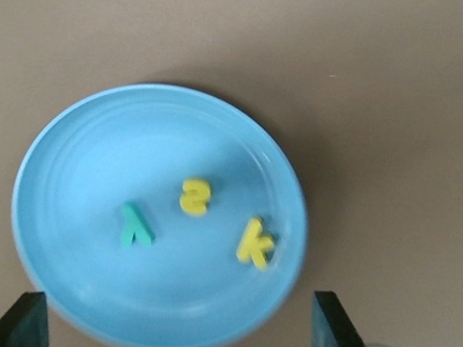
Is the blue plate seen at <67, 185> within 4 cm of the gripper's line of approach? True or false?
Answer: false
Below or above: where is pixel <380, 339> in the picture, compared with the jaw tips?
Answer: below
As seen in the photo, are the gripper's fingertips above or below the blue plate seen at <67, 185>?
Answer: below
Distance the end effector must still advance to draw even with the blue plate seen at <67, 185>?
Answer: 0.152 m
